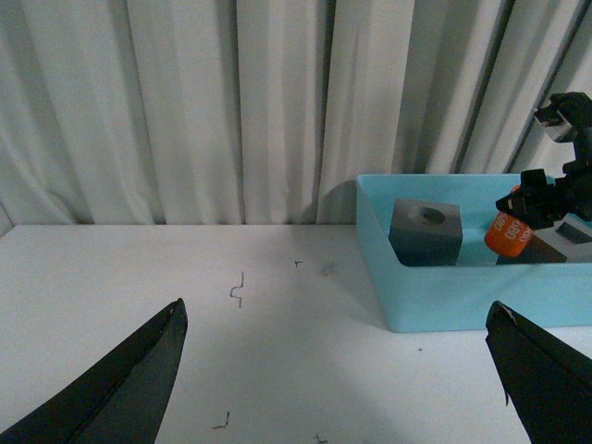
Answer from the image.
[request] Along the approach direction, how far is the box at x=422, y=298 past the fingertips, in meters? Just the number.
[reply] 0.226
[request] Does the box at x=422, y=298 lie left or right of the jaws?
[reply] right
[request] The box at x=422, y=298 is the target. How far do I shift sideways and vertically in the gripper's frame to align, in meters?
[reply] 0.127 to the right, then 0.194 down
